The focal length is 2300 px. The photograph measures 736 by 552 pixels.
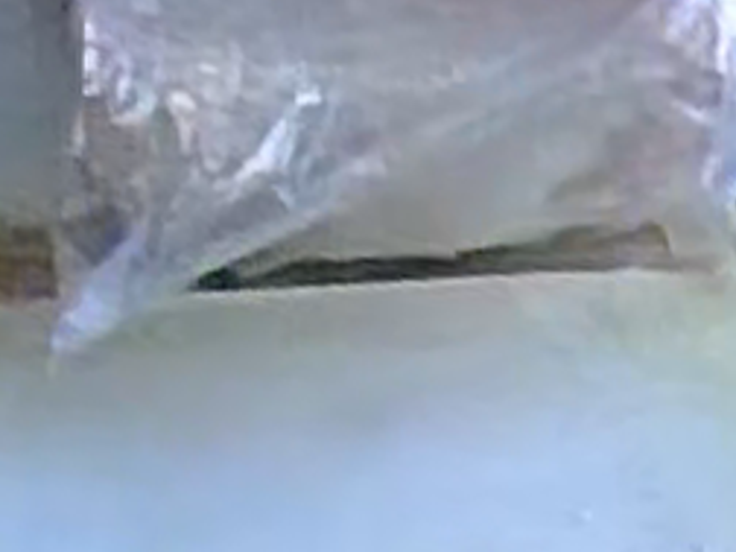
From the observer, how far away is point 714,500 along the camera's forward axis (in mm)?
367

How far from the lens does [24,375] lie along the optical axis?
14.70 inches

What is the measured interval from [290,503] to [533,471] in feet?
0.129

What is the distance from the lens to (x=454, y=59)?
36.3 centimetres

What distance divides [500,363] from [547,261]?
2.6 cm

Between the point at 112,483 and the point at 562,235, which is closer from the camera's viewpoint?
the point at 112,483

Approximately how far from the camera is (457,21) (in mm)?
364

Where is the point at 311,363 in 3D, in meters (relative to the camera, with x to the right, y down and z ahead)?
(-0.009, 0.014, 0.379)

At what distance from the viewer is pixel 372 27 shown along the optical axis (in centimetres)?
36.1

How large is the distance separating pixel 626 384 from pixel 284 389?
5.7 centimetres

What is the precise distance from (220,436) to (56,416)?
2.6cm

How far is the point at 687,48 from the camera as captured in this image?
377mm

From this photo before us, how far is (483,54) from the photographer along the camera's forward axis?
0.364 metres

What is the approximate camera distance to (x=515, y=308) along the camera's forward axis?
1.288 ft

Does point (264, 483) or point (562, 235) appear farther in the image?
point (562, 235)

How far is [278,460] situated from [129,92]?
6.2cm

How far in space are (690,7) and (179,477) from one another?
0.112m

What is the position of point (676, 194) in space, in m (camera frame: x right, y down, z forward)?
(0.053, -0.014, 0.395)

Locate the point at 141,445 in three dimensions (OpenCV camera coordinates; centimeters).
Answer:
(-3.5, 2.6, 36.3)

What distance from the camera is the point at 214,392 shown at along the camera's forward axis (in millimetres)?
373
